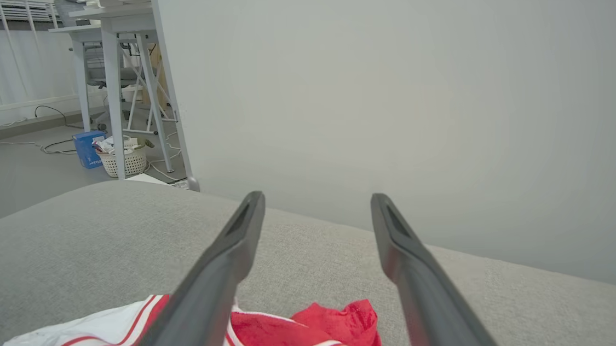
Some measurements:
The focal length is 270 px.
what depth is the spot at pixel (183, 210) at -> 0.457m or so.
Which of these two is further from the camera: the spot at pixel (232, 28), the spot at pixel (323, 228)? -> The spot at pixel (232, 28) is farther.
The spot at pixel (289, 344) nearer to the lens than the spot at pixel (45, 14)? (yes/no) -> yes
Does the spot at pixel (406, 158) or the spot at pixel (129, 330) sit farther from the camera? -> The spot at pixel (406, 158), it's more distant.
